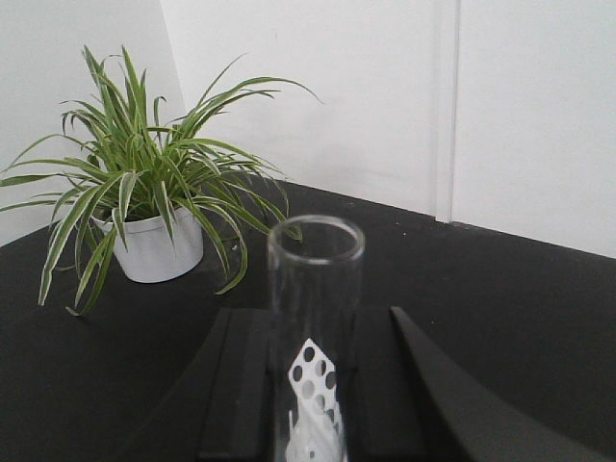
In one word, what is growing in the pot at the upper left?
Plant
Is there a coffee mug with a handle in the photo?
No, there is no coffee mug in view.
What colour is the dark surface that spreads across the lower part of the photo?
The surface is black.
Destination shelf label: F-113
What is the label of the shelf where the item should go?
Shelf F-113
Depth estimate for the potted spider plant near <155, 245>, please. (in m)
Maybe 0.76 m.
